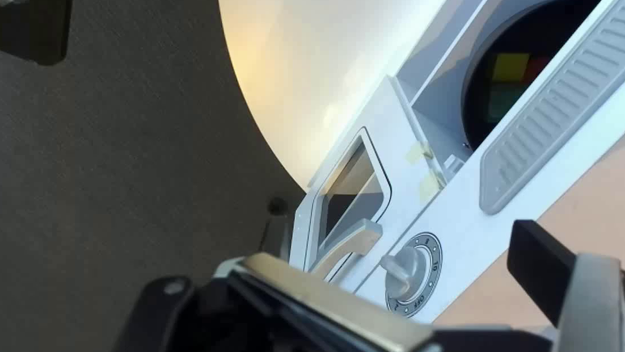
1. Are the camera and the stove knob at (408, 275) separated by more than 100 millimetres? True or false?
True.
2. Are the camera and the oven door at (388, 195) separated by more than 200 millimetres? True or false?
True.
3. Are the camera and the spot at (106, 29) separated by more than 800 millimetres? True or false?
True.
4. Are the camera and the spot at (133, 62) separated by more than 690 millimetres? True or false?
True.
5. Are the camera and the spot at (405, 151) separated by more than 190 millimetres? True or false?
True.
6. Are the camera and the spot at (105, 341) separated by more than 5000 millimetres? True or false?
False.
